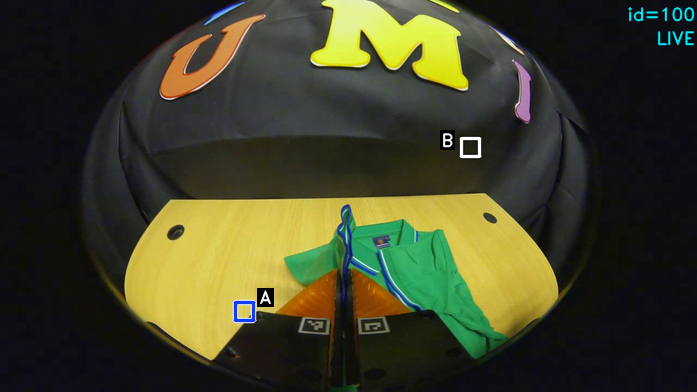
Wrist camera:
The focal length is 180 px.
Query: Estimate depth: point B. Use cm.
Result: 35.9 cm.
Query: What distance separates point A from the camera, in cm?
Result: 16.0 cm.
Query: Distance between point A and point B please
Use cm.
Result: 60.8 cm.
